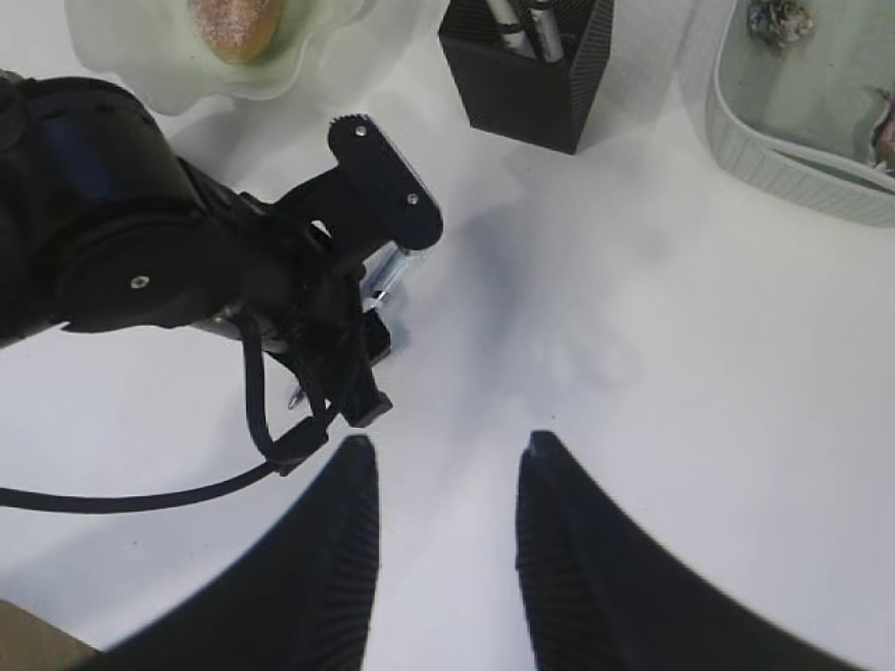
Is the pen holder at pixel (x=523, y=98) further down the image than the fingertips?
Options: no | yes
no
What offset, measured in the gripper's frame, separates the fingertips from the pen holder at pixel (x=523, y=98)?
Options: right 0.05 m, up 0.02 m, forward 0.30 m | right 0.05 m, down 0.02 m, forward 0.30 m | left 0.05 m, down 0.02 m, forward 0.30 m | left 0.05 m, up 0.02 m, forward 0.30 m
right 0.05 m, up 0.02 m, forward 0.30 m
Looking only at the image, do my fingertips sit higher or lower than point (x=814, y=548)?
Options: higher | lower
higher
